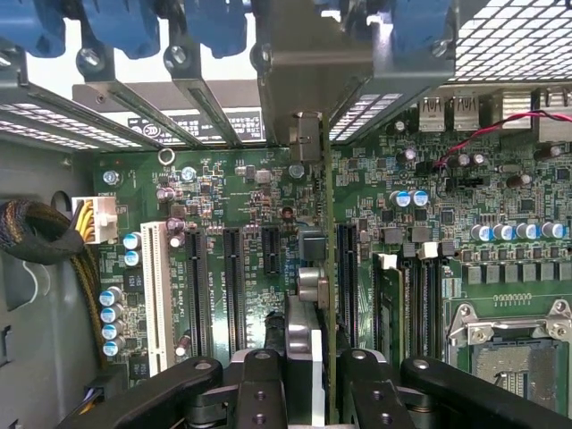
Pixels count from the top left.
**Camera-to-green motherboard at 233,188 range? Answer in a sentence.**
Measured from the camera, the green motherboard at 233,188 is 191 millimetres away.

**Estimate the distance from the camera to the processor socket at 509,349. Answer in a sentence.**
The distance from the camera to the processor socket at 509,349 is 197 millimetres.

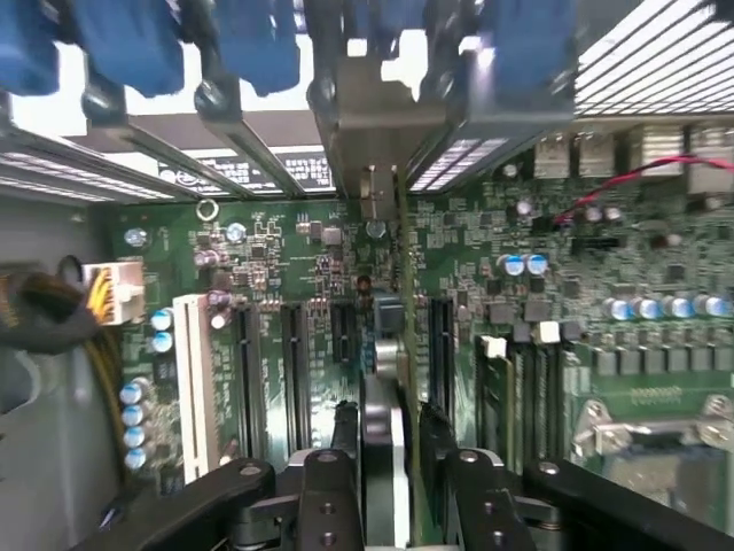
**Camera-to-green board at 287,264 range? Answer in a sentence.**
Measured from the camera, the green board at 287,264 is 189 millimetres away.

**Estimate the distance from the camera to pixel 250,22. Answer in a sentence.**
The distance from the camera to pixel 250,22 is 66 millimetres.

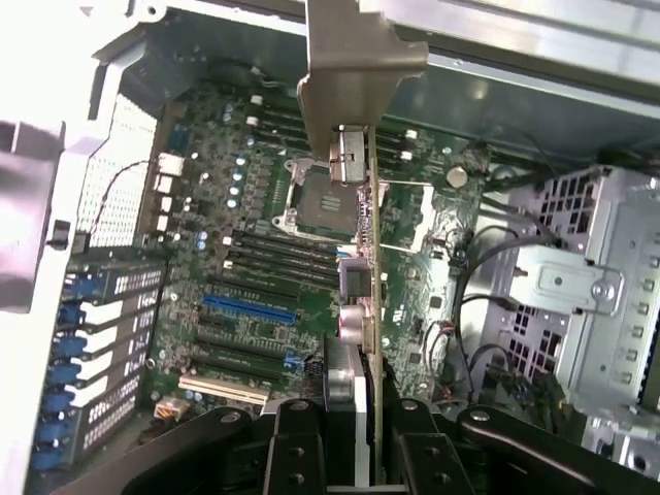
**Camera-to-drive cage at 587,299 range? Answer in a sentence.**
Measured from the camera, the drive cage at 587,299 is 315 millimetres away.

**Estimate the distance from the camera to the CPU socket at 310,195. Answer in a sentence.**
The distance from the camera to the CPU socket at 310,195 is 389 millimetres.

